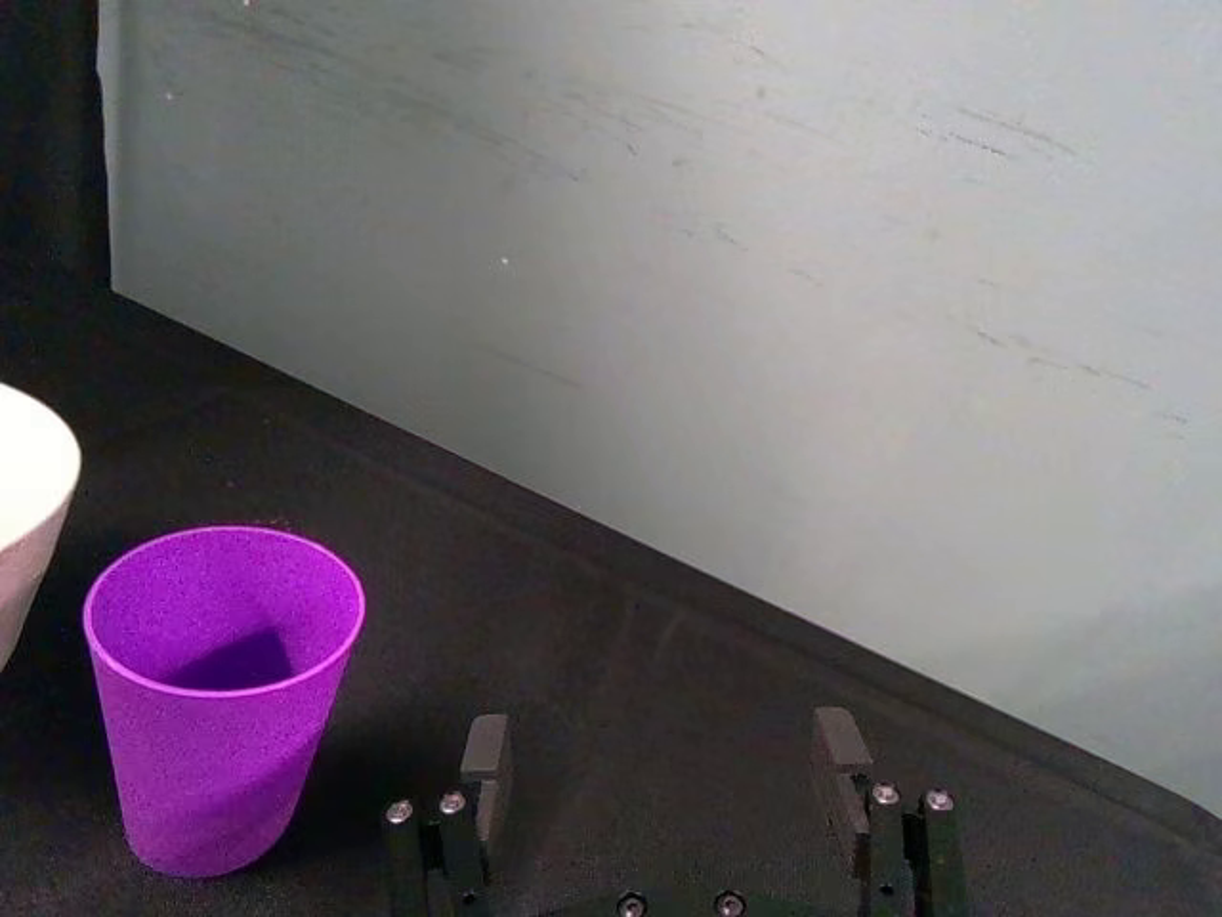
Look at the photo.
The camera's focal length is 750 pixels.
Determine the length of the cup near 218,698. Use metres. Digits only.
Answer: 0.10
For a two-finger grasp, how wide is the cup near 218,698 in metres? Digits only.
Answer: 0.06
